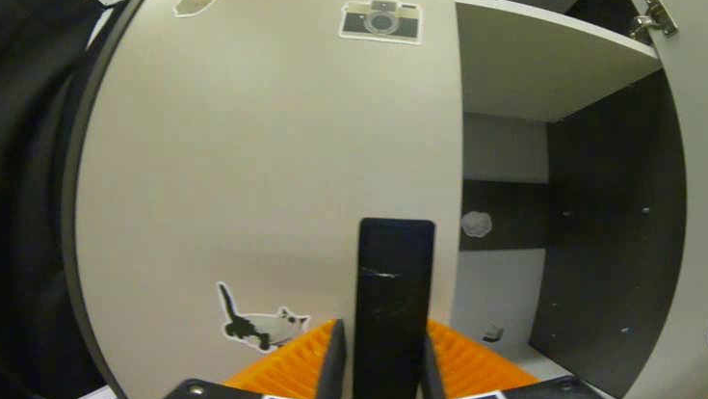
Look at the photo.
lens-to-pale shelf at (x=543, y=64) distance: 0.243 m
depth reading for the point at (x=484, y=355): 0.101 m
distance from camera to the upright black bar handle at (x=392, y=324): 0.127 m
